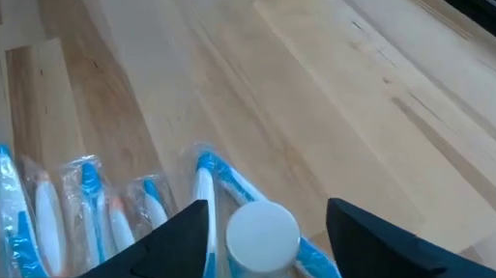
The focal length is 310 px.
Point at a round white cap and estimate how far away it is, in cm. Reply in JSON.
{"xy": [263, 235], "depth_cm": 8.9}
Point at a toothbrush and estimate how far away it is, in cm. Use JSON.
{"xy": [10, 199], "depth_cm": 16.7}
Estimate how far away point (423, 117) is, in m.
0.226
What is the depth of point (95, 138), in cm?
21.3
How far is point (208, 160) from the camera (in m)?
0.189
